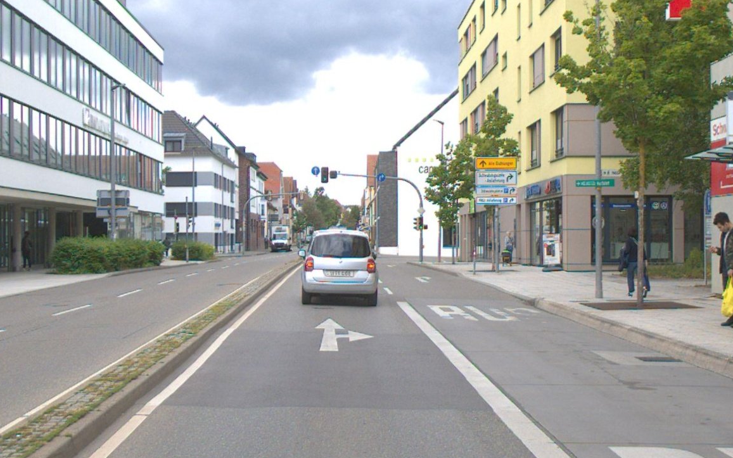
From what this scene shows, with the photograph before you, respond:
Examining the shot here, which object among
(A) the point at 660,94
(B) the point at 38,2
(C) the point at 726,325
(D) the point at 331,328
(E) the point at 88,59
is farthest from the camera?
(E) the point at 88,59

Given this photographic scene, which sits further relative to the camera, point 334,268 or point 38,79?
point 38,79

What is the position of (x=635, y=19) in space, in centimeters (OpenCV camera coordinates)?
(514, -383, 1957)

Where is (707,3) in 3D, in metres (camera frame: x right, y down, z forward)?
(6.32, -3.98, 18.93)

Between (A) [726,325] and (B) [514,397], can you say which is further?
(A) [726,325]

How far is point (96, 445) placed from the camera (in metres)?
7.40

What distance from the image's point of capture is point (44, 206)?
47.3m

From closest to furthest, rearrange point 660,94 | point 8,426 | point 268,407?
point 8,426, point 268,407, point 660,94

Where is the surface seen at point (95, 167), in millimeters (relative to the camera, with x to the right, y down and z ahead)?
(-15292, -3310, 57841)

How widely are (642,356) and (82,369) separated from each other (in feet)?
23.3

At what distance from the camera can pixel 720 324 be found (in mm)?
15826

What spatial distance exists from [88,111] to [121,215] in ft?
33.1

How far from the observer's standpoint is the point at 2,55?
4172cm

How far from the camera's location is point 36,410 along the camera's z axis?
28.9 feet

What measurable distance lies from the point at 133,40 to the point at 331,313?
174ft

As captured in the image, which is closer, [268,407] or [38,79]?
[268,407]

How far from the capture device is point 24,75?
4418 cm

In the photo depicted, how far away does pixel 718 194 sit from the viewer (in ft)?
77.2

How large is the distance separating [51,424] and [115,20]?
58389mm

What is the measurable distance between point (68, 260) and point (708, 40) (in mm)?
29921

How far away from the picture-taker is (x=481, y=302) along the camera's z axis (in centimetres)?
2398

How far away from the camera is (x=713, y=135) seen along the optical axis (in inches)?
933

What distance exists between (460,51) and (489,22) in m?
14.7
